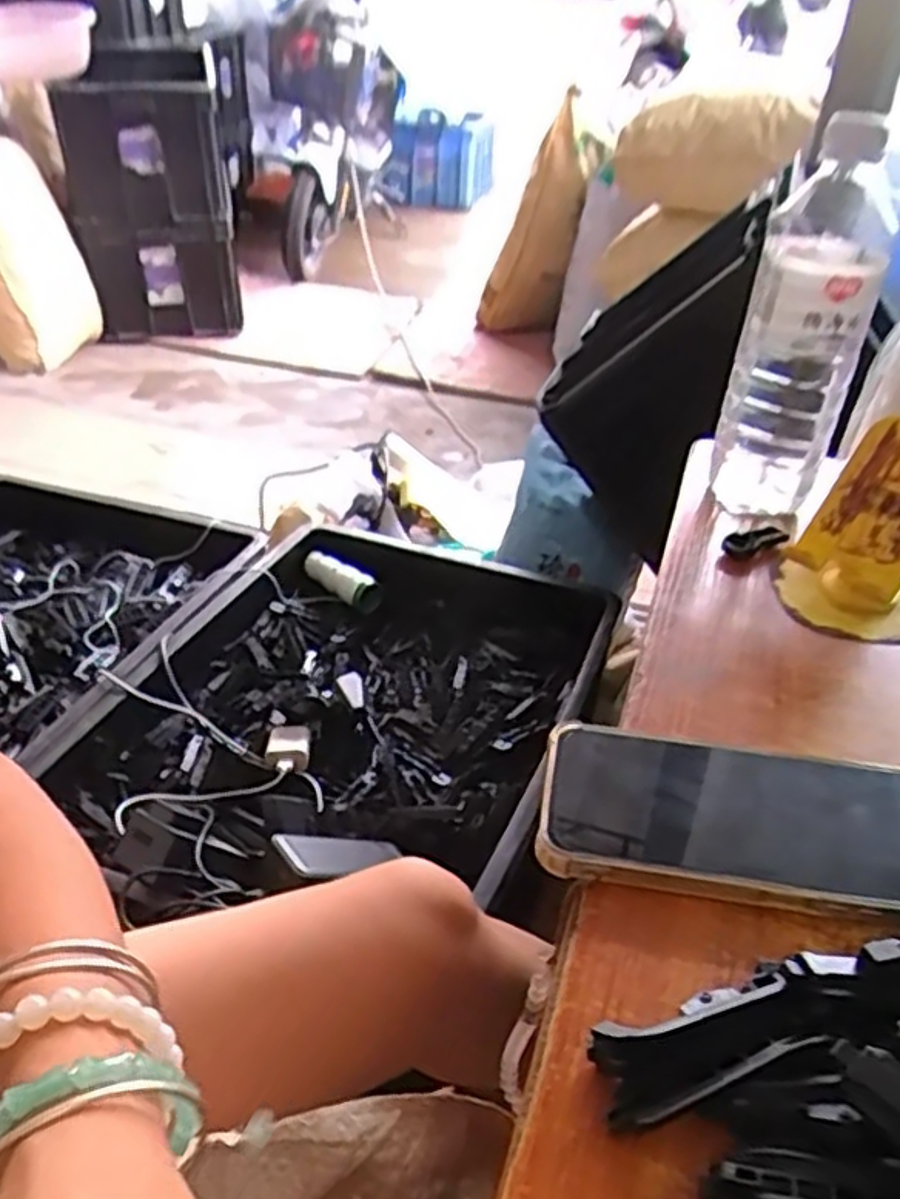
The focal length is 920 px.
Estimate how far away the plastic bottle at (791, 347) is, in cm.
54.9
